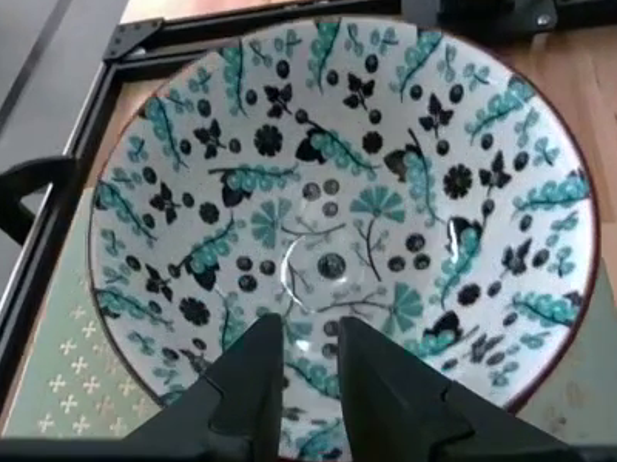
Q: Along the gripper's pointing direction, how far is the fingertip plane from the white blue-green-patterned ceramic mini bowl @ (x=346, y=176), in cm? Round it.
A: 7 cm.
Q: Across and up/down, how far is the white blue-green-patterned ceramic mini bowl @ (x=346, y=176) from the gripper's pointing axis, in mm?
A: 14 mm right, 24 mm up.
